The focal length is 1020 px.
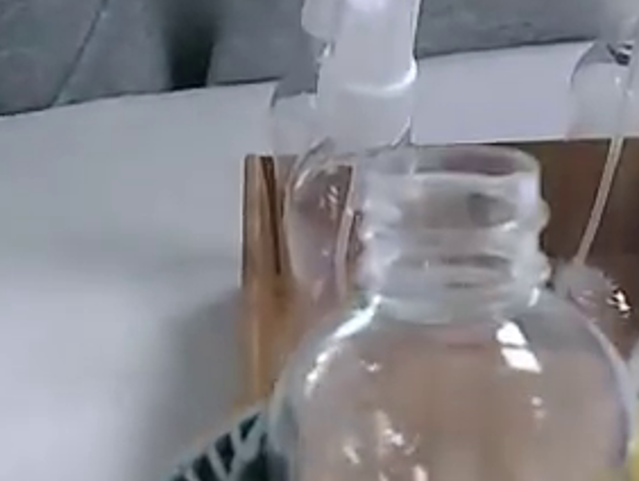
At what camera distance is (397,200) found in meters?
0.097

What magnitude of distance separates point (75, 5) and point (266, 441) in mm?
382

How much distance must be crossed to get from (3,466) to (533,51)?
1.056ft

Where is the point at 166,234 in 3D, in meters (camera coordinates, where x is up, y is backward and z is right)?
(0.002, -0.406, -0.059)

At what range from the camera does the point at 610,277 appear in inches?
14.05

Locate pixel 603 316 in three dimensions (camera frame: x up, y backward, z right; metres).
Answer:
(-0.026, -0.345, 0.098)

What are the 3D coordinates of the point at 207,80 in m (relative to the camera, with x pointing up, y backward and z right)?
(0.078, -0.503, -0.054)

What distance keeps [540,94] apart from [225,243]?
0.174 meters

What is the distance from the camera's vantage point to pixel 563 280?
36.1 centimetres

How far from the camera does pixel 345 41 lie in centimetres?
23.0

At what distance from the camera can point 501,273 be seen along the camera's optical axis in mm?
100

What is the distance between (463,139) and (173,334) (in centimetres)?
16.1

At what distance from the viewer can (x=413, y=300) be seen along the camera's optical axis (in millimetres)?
101

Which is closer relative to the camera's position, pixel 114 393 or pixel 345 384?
pixel 345 384

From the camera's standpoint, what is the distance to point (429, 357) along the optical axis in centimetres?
10.2

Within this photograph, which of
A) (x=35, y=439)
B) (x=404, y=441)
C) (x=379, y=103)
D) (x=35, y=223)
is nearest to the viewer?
(x=404, y=441)

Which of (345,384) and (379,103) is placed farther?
(379,103)

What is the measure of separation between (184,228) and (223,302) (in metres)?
0.052

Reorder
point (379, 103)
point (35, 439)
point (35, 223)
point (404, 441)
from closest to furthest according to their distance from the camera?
point (404, 441) < point (379, 103) < point (35, 439) < point (35, 223)

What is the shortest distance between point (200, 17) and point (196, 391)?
0.209m

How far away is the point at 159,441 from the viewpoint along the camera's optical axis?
12.48 inches

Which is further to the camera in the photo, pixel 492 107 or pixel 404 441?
pixel 492 107

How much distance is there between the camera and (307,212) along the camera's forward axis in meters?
0.274
